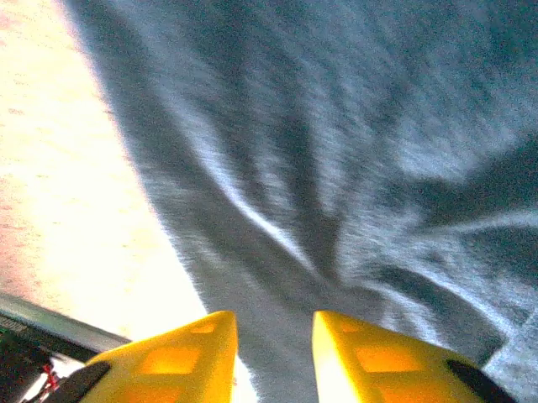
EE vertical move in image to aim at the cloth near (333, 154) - up
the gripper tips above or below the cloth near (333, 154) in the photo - below
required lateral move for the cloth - right
